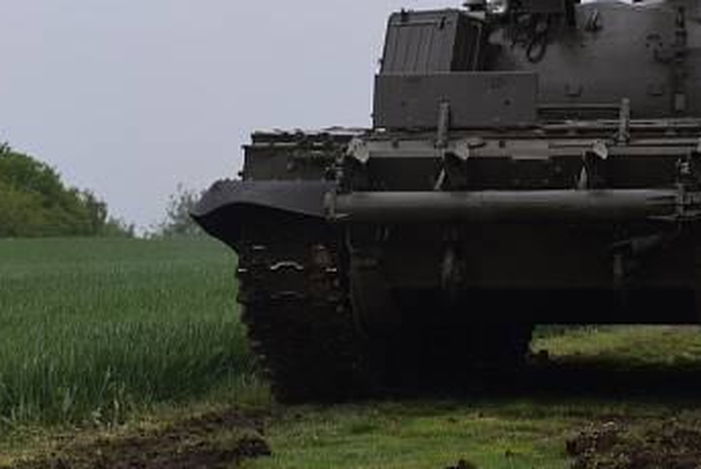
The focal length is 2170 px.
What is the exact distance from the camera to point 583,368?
17157mm

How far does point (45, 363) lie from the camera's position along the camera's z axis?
14.3 m

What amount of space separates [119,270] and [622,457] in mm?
27582

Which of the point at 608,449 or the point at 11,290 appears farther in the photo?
the point at 11,290

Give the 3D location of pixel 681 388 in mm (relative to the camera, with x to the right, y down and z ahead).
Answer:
(2265, 1052, 14824)

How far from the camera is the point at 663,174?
1234 centimetres

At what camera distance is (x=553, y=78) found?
589 inches

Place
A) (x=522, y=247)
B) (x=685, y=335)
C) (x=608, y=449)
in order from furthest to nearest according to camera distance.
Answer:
(x=685, y=335) → (x=522, y=247) → (x=608, y=449)

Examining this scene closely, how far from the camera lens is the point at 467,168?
41.6 feet

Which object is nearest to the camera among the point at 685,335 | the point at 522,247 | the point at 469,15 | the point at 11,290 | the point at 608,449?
the point at 608,449

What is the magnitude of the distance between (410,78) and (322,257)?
4.58 ft

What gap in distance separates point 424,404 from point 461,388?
1202mm

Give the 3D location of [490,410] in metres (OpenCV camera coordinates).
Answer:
(0.85, 1.07, 13.24)

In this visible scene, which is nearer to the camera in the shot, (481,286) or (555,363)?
(481,286)

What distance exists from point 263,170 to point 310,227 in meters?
0.66

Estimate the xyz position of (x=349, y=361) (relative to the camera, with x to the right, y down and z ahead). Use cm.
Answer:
(-1, 81, 1378)

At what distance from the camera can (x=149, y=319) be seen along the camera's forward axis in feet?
62.1

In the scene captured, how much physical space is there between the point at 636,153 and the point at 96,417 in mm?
3785

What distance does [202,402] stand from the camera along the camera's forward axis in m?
14.8

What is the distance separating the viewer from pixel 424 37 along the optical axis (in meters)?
15.0

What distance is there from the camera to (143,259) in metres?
47.3

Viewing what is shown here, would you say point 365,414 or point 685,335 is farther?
point 685,335

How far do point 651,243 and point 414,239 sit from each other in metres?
1.49
